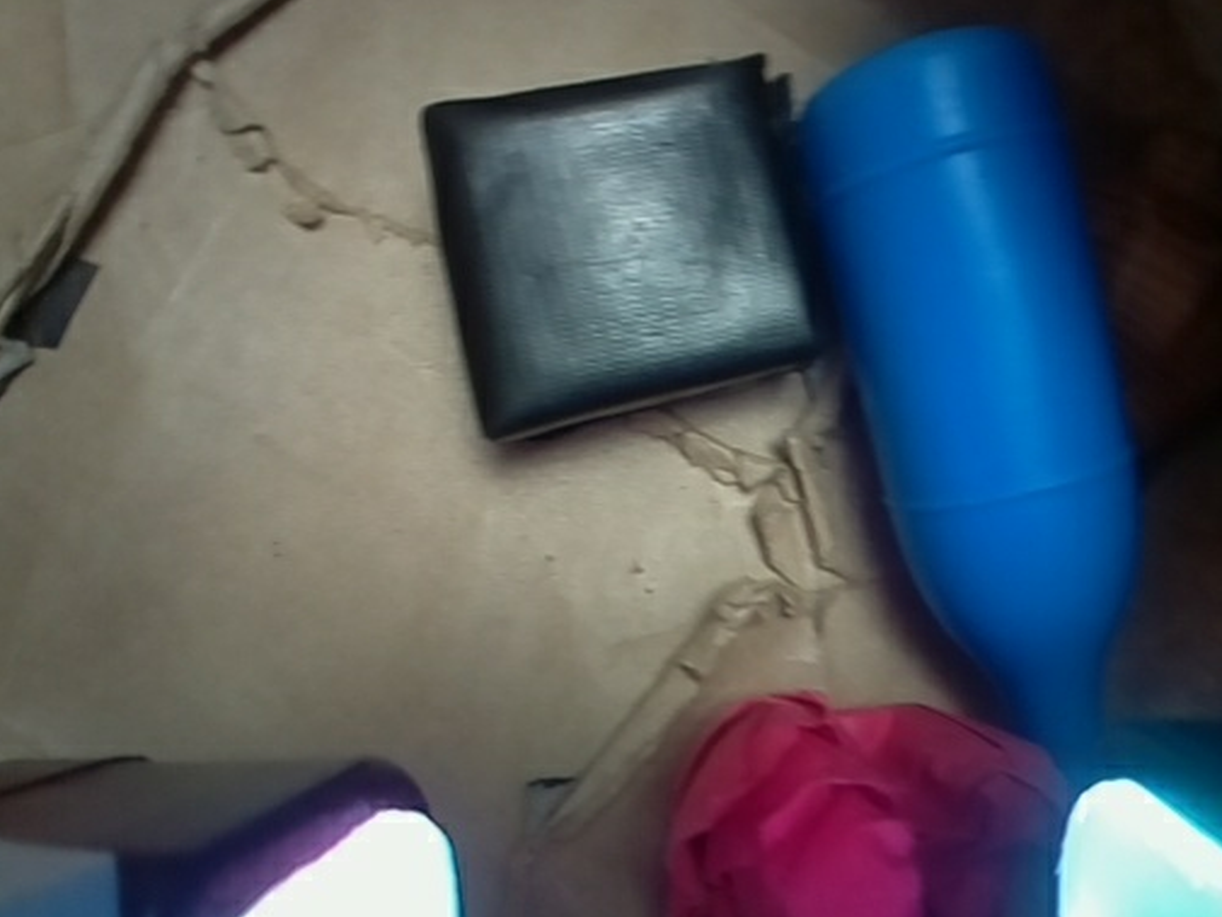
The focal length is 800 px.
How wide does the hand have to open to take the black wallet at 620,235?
6.1 cm.

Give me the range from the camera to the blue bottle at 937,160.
12.4 cm.

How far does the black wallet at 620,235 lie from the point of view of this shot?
13.4 cm.

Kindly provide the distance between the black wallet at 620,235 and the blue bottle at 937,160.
5.3 cm.

